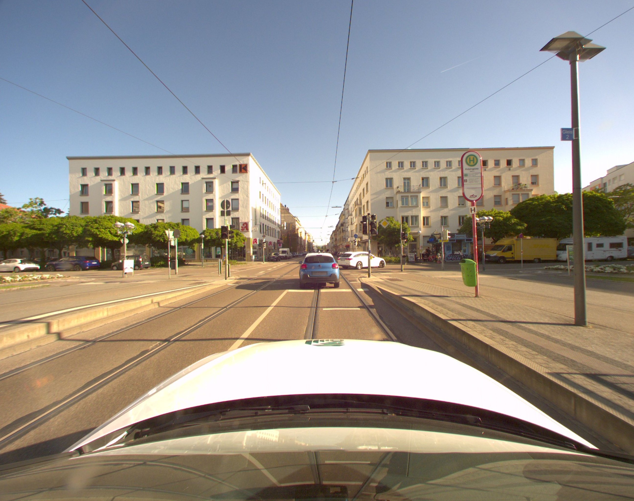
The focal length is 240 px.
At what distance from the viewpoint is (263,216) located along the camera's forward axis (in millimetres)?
48424

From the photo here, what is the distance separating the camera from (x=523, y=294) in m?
7.22

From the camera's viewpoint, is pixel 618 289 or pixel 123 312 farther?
pixel 618 289

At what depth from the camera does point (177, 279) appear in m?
14.8

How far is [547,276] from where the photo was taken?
41.4 ft

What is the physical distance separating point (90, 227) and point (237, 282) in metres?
26.2

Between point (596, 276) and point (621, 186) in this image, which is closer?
point (596, 276)

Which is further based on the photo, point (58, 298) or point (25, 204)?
point (25, 204)

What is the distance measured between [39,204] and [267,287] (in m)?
55.6

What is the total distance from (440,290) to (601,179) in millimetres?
85130

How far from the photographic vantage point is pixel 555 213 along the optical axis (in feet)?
92.3

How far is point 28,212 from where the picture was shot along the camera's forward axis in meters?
40.1

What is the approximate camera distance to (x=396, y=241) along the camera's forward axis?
29.5 m

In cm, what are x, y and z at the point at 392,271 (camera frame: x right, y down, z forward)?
(521, 164, 1728)

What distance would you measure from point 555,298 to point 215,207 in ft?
135

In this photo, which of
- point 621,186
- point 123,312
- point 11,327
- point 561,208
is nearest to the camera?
point 11,327

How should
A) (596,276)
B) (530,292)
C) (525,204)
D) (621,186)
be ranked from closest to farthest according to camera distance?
(530,292)
(596,276)
(525,204)
(621,186)

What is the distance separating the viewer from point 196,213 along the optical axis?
3942 centimetres

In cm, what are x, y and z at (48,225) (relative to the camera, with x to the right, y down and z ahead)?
(-3318, -282, 2884)

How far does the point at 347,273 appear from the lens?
16.6 meters

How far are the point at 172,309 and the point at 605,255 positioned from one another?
39.4 m

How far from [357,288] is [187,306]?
6.00m

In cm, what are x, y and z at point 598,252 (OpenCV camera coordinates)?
(2975, 37, 2548)
